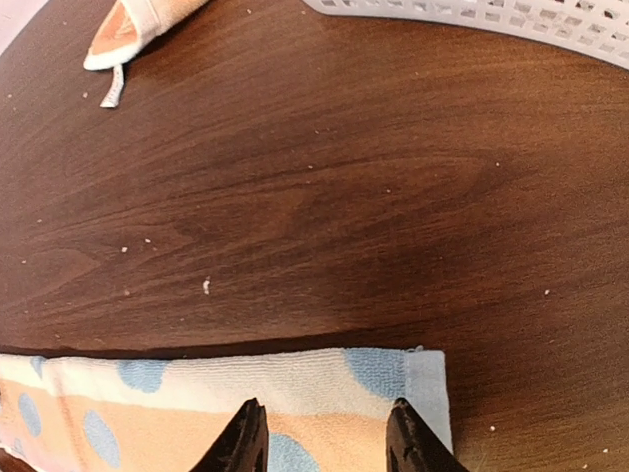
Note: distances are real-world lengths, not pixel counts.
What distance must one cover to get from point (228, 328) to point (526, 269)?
13.3 cm

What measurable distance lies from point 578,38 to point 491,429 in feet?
0.554

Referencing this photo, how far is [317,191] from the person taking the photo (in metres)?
0.146

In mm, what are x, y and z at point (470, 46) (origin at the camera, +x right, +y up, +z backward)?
(73, 89, -130)

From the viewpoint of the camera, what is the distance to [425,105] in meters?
0.134

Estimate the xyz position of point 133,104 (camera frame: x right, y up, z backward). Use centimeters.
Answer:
(-12.2, 8.8, -19.5)

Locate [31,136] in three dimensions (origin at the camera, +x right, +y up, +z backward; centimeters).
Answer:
(-29.0, 10.1, -25.2)

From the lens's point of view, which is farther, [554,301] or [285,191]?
[285,191]

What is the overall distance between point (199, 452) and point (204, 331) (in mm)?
68

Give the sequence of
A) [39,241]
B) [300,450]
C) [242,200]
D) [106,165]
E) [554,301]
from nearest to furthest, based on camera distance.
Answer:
[554,301], [300,450], [242,200], [106,165], [39,241]

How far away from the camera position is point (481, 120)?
0.413ft

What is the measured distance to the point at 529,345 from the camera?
11.1cm

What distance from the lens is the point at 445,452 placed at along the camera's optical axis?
0.200 feet

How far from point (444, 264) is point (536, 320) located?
0.045 metres

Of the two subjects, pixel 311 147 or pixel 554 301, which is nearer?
pixel 554 301

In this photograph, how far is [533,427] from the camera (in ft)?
0.345

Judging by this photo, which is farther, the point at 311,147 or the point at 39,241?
the point at 39,241

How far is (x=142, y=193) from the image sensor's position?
0.181 meters

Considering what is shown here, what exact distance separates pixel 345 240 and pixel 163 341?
0.370ft

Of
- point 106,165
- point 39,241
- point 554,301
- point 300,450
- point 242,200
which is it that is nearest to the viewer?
point 554,301

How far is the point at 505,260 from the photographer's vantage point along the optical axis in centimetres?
11.8

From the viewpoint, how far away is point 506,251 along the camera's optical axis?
11.9cm

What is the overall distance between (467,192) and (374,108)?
0.055m
